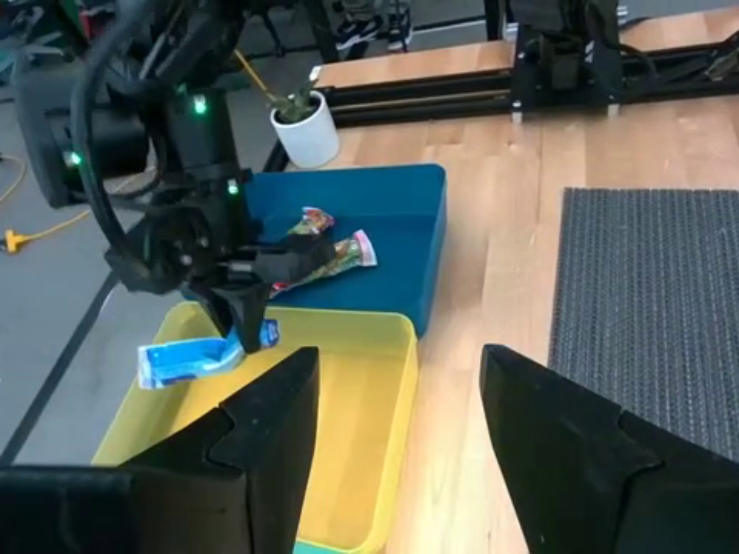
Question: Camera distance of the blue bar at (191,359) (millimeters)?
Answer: 388 mm.

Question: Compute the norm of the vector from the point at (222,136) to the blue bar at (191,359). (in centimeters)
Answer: About 17.5 cm.

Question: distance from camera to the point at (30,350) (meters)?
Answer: That's 1.897 m.

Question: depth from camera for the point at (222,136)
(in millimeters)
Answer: Approximately 330 mm.

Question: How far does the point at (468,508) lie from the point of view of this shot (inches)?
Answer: 15.1 in from the camera.

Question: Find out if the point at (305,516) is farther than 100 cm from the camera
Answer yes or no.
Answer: No.

